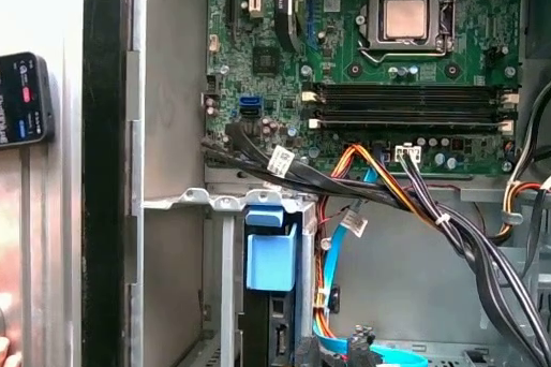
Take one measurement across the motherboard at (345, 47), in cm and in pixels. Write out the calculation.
Real span ≈ 24.2 cm
Edge pixels: (208, 44), (519, 52)
Apparent span = √((519 − 208)² + (52 − 44)²) = 311 px
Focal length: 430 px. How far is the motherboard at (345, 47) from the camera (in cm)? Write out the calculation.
Distance = focal length × real span / apparent span = 430 × 24.2 / 311 = 33.5 cm
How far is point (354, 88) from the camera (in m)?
0.33
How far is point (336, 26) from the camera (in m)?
0.33
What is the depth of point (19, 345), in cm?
38.7
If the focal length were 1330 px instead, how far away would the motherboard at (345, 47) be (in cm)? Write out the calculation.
Distance = focal length × real span / apparent span = 1330 × 24.2 / 311 = 103.5 cm
